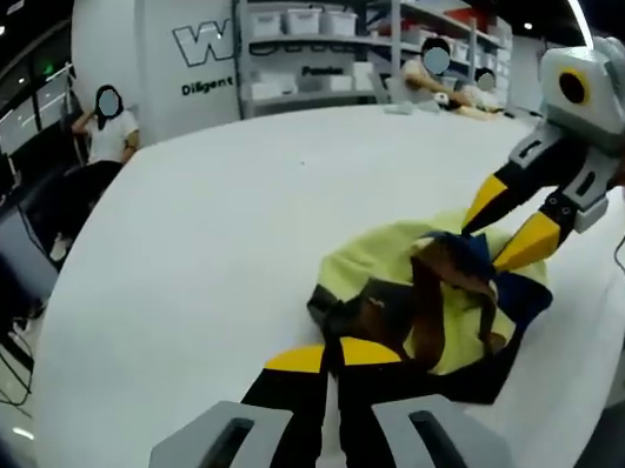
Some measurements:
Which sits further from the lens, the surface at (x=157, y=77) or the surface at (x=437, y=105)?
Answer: the surface at (x=157, y=77)
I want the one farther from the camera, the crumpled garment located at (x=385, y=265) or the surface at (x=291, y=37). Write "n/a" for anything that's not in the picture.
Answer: the surface at (x=291, y=37)
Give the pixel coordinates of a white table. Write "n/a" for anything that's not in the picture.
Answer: (x=203, y=239)
